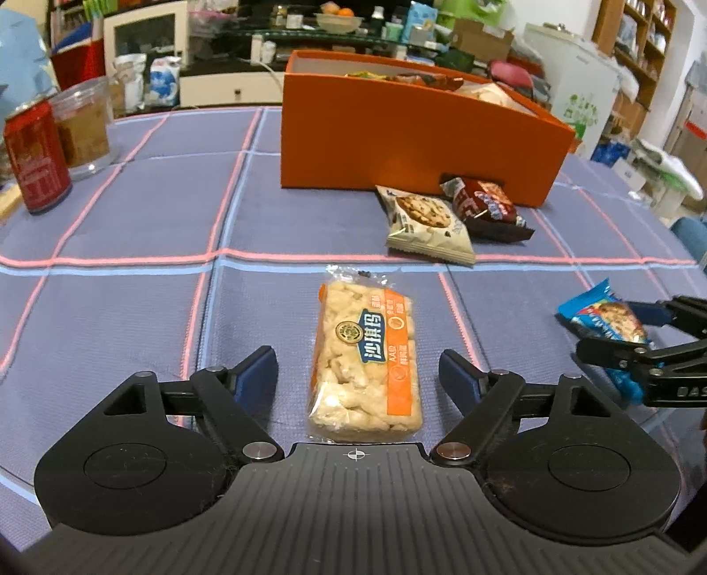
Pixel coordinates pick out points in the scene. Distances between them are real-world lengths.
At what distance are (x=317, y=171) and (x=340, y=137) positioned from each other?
0.119 feet

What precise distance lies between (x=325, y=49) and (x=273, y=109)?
3.829ft

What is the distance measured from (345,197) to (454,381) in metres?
0.19

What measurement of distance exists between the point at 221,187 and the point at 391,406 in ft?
0.78

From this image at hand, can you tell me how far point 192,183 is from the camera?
0.27m

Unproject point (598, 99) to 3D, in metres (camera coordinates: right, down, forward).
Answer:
(1.479, -1.111, 1.429)

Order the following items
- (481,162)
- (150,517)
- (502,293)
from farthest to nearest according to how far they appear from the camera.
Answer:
(481,162) > (502,293) > (150,517)

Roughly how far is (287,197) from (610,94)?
7.471 feet

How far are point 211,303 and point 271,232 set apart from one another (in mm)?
74

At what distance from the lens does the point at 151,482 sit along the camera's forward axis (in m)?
0.04

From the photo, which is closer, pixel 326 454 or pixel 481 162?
pixel 326 454

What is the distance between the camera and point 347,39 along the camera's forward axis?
4.009 feet

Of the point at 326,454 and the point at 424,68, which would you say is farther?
the point at 424,68

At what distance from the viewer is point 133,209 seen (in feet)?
0.76

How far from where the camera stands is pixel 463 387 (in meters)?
0.12

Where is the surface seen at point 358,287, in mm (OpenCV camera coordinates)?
(-1, 5, 160)

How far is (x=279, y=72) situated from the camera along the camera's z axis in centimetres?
120.4

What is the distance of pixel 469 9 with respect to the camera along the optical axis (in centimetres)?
131.3

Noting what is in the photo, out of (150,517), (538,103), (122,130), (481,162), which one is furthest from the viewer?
(538,103)

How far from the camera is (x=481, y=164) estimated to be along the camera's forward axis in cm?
28.1

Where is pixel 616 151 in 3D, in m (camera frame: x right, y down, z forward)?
(1.833, -0.905, 1.709)

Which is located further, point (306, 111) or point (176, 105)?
point (176, 105)

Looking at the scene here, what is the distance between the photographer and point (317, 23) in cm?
117.1
